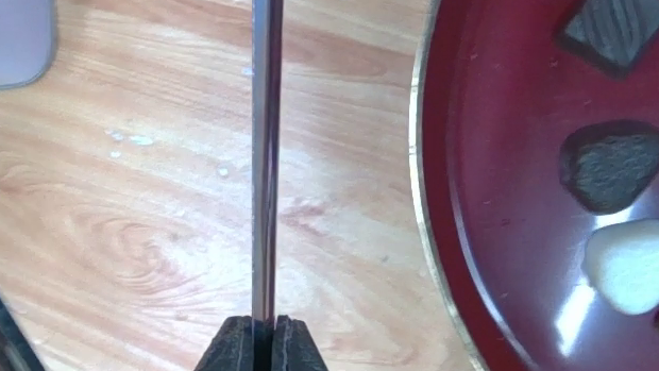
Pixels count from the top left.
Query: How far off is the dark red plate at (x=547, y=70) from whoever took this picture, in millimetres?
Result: 235 mm
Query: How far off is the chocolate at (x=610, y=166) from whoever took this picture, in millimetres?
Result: 219 mm
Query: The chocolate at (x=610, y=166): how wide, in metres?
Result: 0.028 m
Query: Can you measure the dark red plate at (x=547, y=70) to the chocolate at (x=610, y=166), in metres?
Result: 0.041 m
